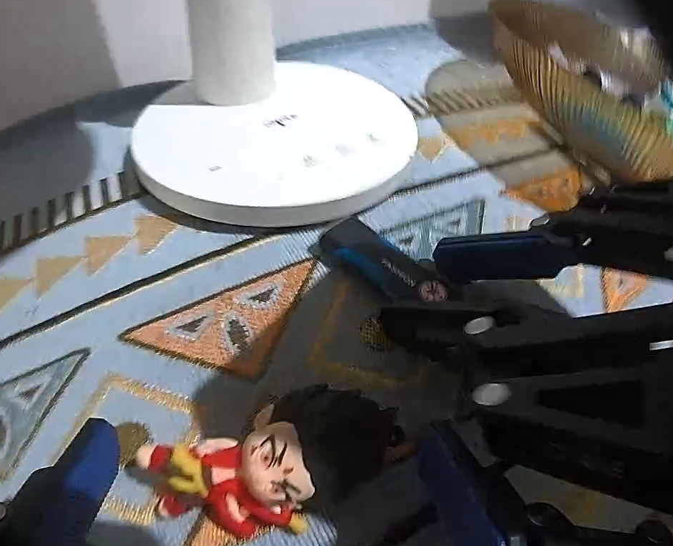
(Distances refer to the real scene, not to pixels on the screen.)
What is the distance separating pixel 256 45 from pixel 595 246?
0.629 ft

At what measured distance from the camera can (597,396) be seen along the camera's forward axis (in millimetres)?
76

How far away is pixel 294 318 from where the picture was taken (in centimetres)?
16.3

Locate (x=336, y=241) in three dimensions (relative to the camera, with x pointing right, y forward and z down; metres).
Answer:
(0.000, 0.181, -0.013)

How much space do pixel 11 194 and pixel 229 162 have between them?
13.7 cm

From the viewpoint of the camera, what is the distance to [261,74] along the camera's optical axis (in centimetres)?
22.9

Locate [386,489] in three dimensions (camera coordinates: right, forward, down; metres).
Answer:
(0.017, 0.124, 0.066)

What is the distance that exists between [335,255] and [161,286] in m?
0.073

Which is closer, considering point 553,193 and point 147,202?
point 147,202

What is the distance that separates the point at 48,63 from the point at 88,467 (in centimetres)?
26.4

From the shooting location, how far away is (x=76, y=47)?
0.221 meters

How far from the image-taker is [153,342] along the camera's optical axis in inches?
5.92

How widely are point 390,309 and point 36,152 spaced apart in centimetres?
23.7

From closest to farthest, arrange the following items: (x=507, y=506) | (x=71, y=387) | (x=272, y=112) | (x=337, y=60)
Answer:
(x=507, y=506) → (x=71, y=387) → (x=272, y=112) → (x=337, y=60)

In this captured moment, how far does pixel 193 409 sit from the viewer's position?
135mm

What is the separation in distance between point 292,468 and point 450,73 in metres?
0.332

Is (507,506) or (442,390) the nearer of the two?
(507,506)

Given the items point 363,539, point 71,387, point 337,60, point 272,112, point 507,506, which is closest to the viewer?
point 507,506

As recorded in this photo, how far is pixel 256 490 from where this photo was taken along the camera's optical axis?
0.329 ft

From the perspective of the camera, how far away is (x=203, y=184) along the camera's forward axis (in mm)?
187

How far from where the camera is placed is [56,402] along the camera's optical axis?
0.129m

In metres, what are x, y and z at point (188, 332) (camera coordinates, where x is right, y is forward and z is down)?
(-0.055, 0.155, 0.022)

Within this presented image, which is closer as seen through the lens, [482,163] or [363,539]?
[363,539]
